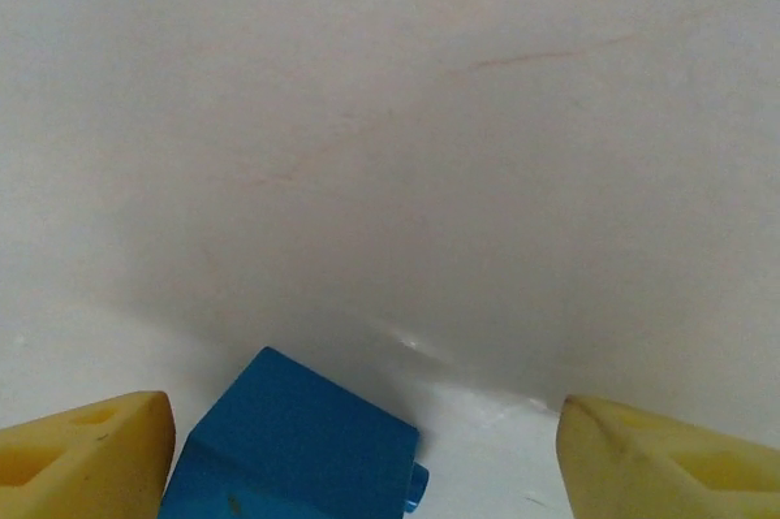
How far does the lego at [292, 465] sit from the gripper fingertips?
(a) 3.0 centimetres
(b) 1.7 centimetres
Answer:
(b)
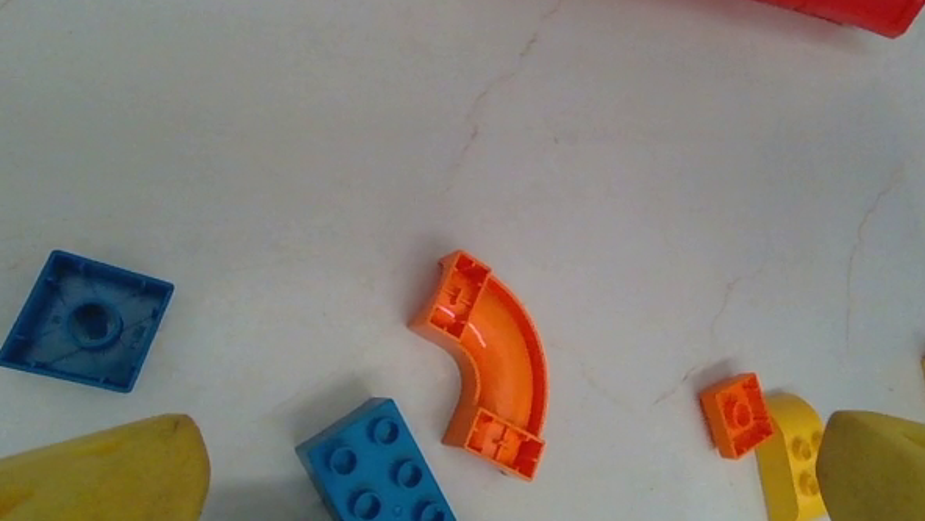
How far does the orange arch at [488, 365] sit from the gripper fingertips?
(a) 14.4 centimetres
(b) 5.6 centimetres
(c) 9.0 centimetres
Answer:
(a)
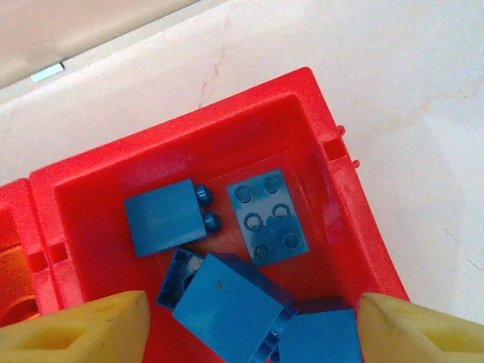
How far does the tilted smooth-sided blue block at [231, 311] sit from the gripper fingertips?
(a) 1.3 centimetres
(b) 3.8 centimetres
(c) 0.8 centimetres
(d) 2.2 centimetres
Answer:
(b)
